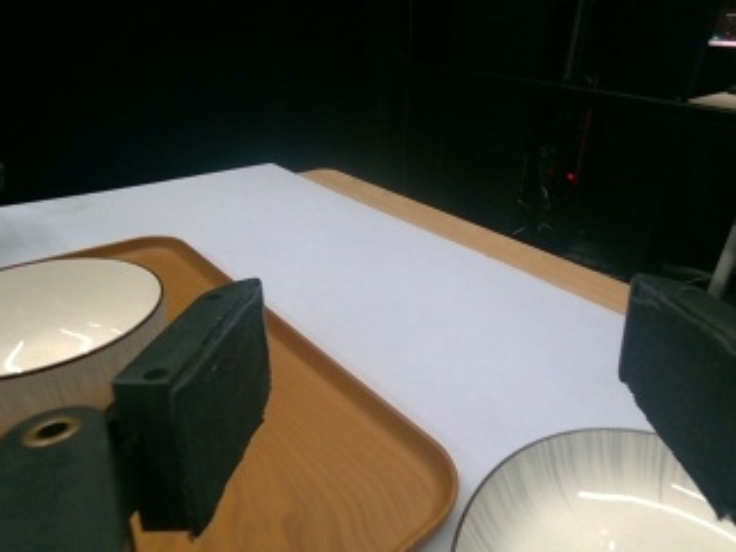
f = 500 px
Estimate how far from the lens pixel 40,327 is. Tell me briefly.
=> Pixel 40,327 is at a depth of 0.30 m.
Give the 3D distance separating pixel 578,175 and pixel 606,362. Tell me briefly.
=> Going straight from pixel 578,175 to pixel 606,362 covers 1.89 m.
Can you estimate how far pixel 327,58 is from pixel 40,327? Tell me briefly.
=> The distance from pixel 40,327 to pixel 327,58 is 1.23 m.
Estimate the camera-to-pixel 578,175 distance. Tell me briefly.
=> From where the picture was taken, pixel 578,175 is about 2.03 m away.
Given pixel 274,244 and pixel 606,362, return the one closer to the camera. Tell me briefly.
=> Of pixel 274,244 and pixel 606,362, the camera is closer to pixel 606,362.
